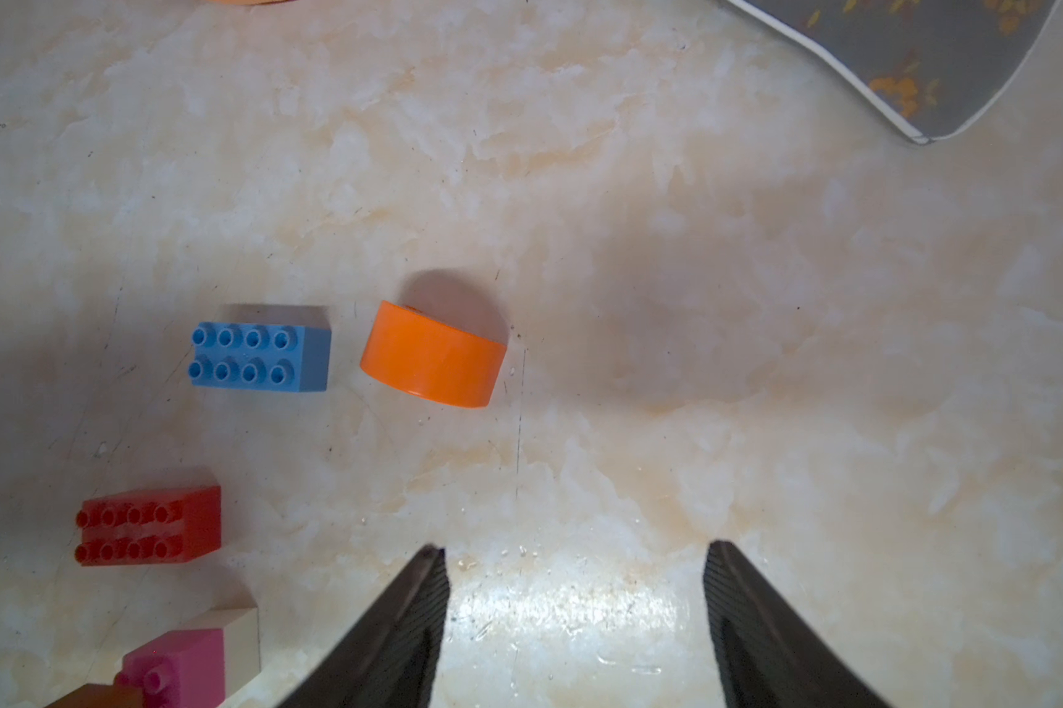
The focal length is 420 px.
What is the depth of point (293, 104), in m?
0.246
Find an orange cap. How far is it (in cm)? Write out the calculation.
Location: (433, 360)
Edges: (369, 335), (494, 381)
Size in pixels = √((494 - 369)² + (381 - 335)²) = 133 px
Real size ≈ 6.1 cm
Distance = focal length · real size / size in pixels = 420 · 6.1 / 133 = 19.3 cm
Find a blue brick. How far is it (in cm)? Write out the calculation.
Location: (247, 355)
Edges: (194, 352), (328, 361)
Size in pixels = √((328 - 194)² + (361 - 352)²) = 134 px
Real size ≈ 6.9 cm
Distance = focal length · real size / size in pixels = 420 · 6.9 / 134 = 21.6 cm
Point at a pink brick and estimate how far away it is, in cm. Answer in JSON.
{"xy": [178, 666], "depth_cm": 18.4}
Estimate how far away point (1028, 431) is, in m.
0.180
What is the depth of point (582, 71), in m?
0.222
